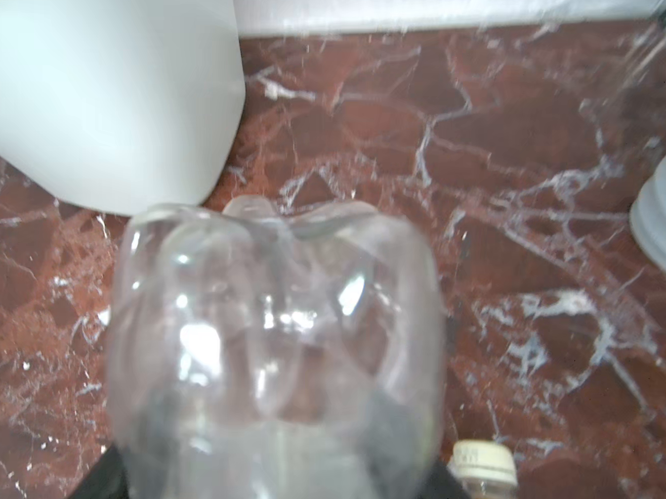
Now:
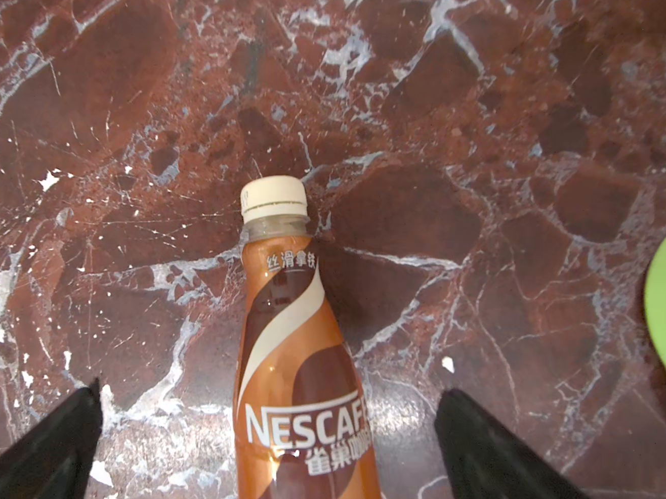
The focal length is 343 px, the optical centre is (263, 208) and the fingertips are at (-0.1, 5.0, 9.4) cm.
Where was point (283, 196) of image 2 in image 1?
[499, 464]
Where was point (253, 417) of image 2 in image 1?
out of view
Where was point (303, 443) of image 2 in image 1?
out of view
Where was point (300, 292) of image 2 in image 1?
out of view
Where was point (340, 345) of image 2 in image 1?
out of view
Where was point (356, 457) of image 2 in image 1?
out of view
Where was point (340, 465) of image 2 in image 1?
out of view
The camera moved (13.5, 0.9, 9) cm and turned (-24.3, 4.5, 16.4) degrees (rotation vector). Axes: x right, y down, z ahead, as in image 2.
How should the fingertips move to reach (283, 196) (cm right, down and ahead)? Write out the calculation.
In image 1: (499, 464)
Lens distortion: small
Without the rotation = (499, 464) rotated by (24.3, -4.5, -16.4) degrees = (463, 224)
Parallax in x = 463 - 283 = 180 px
Pixels from centre = 463 - 263 = 200 px
Depth = (focal length · move right - pixels from centre · move ahead) / parallax = (343 · 13.5 - 200 · 9) / 180 = (4630.5 - 1800) / 180 = 2830.5 / 180 = 15.7 cm
Right of the camera = (x - centre x) · depth / focal length = (283 - 263) · 15.7 / 343 = 0.9 cm
Down from the camera = (y - centre y) · depth / focal length = (196 - 208) · 15.7 / 343 = -0.5 cm
Offset = (right, down, depth) - fingertips = (0.9, -0.5, 15.7) - (-0.1, 5.0, 9.4) = (1.0, -5.5, 6.3) cm
Between the fingers? no
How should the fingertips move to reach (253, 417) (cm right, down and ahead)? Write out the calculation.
In image 1: out of view, so can't triangulate
Depth ≈ 12.8 cm
Right of the camera ≈ -0.4 cm
Down from the camera ≈ 7.3 cm
Offset = (right, down, depth) - fingertips = (-0.4, 7.3, 12.8) - (-0.1, 5.0, 9.4) = (-0.3, 2.3, 3.4) cm
Between the fingers? no
